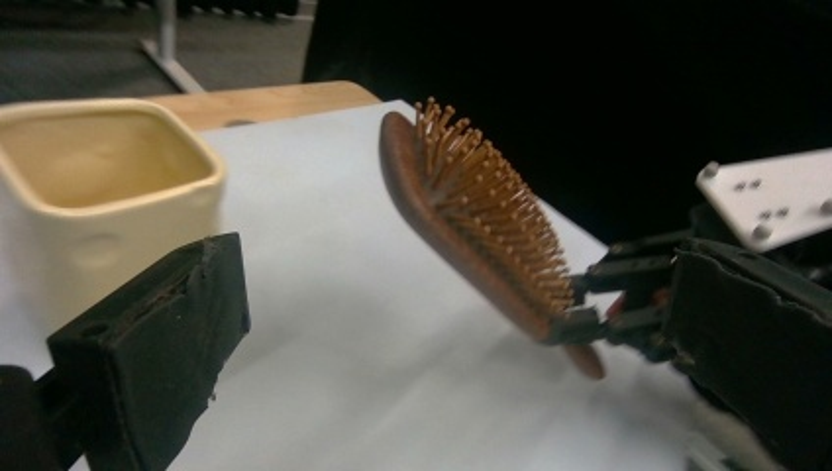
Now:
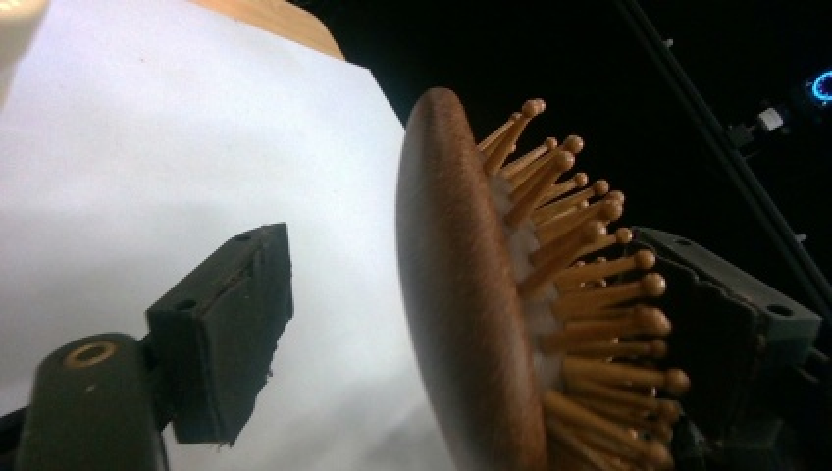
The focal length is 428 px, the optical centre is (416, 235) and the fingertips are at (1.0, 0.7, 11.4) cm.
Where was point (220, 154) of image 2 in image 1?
[318, 206]
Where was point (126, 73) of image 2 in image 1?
[250, 184]
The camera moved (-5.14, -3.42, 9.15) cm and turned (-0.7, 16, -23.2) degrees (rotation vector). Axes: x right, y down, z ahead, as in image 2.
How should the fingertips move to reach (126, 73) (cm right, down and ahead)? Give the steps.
Match in image 1: (250, 184)
Lens distortion: small, but the parallax is too slight for a reliable depth
Depth by eye ≈ 23.7 cm
Right of the camera ≈ -16.3 cm
Down from the camera ≈ -9.1 cm
Offset = (right, down, depth) − fingertips = (-16.3, -9.1, 23.7) − (1.0, 0.7, 11.4) = (-17.3, -9.8, 12.3) cm
If I closed now, would that point be between the fingertips? no
